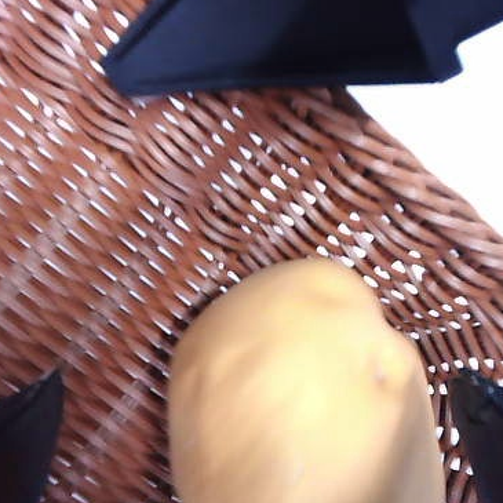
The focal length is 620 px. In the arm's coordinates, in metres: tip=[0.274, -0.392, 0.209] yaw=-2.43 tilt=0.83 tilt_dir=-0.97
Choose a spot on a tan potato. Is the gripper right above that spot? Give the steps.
Tan potato: at (305, 432)
Going straight down, the gripper lands at: (251, 409)
Offset right in the picture ≈ 0.012 m
Offset up in the picture ≈ -0.005 m
Picture right, in the arm's axes = (cos(yaw), sin(yaw)) = (cos(-2.43), sin(-2.43)) = (-0.757, -0.653)
Picture up, in the arm's axes = (-sin(yaw), cos(yaw)) = (0.653, -0.757)
Move = offset right * picture right + offset up * picture up = 0.012 * (-0.757, -0.653) + (-0.005) * (0.653, -0.757) = (-0.012, -0.004) m
New position = tip + move = (0.274, -0.392) + (-0.012, -0.004) = (0.262, -0.396) m
Length of the move = sqrt((-0.012)^2 + (-0.004)^2) = 0.013 m
Lined up (within 0.02 m)? 0.013 < 0.02, so yes
